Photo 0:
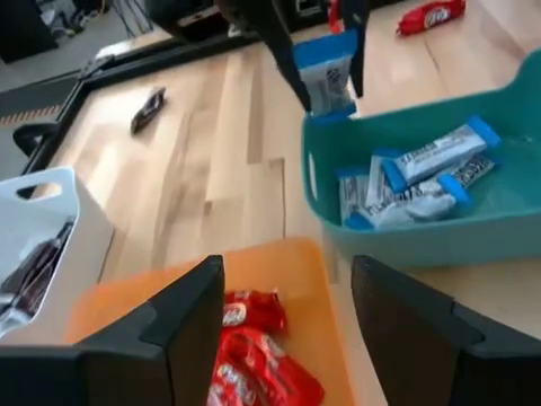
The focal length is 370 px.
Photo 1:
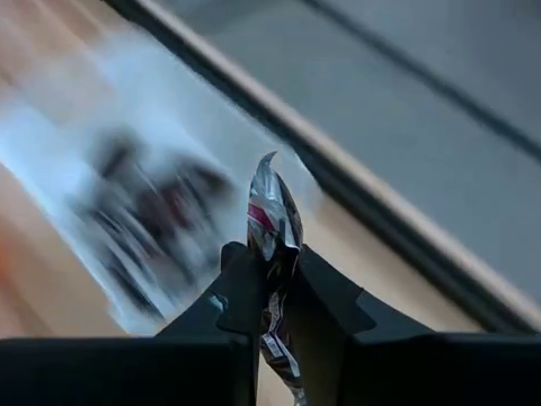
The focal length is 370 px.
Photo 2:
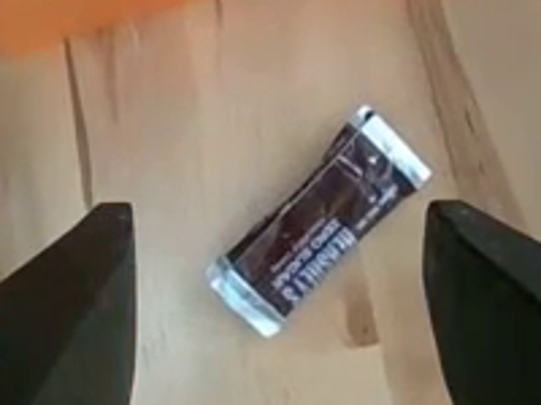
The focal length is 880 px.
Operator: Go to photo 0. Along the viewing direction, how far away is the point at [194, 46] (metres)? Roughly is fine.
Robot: About 0.60 m.
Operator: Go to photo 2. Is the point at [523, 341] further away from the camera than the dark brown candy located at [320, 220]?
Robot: No.
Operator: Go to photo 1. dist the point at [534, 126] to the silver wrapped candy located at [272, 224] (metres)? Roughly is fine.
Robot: About 1.67 m.
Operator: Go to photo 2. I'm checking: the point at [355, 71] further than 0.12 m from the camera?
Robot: Yes.
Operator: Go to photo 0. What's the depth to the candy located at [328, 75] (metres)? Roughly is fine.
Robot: About 0.20 m.
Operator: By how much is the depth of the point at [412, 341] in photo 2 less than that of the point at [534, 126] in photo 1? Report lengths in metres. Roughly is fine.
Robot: 1.13 m.
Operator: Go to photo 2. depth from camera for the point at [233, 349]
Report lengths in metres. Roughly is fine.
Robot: About 0.29 m.
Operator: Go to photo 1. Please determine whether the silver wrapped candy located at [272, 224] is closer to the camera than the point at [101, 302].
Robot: Yes.
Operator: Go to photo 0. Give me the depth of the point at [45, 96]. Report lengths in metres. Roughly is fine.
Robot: About 2.97 m.
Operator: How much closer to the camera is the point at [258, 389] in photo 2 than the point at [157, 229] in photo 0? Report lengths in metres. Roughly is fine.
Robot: 0.09 m.
